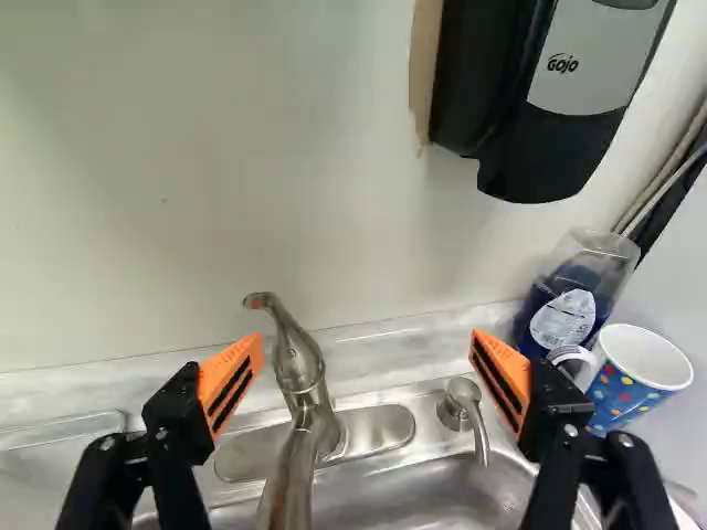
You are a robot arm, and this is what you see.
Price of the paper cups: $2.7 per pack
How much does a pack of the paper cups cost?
$2.7 per pack
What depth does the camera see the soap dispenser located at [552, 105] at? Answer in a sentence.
The camera sees the soap dispenser located at [552, 105] at a depth of 15.8 centimetres.
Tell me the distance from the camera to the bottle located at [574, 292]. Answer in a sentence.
The camera is separated from the bottle located at [574, 292] by 30.8 centimetres.
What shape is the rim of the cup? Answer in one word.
Round
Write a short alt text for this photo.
A two-fingered gripper reaches toward a metal sink.
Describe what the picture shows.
Two orange-tipped gripper fingers are held over a sink area with a metal tap, a wall-mounted dispenser, a bottle and a paper cup nearby.
